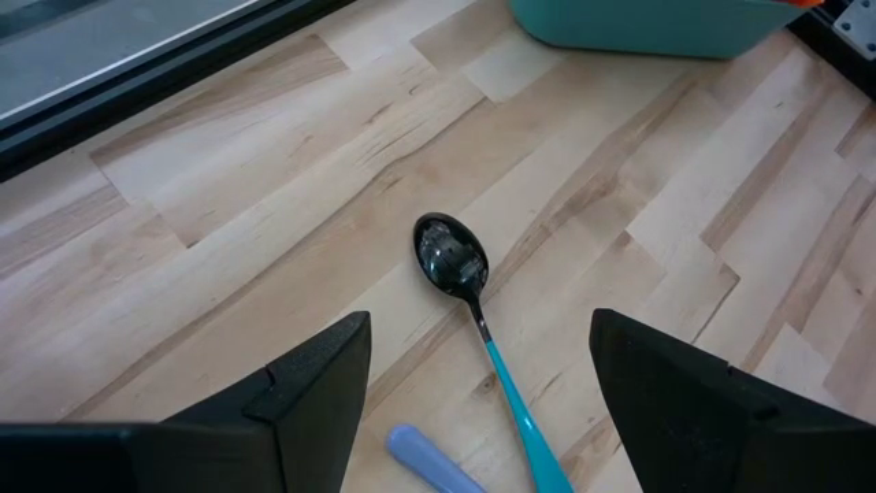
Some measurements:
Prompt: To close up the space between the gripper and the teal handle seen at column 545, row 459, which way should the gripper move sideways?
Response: Right.

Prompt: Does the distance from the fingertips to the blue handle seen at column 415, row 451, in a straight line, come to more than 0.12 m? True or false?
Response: True.

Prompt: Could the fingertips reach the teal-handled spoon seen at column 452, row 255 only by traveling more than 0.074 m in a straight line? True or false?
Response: True.

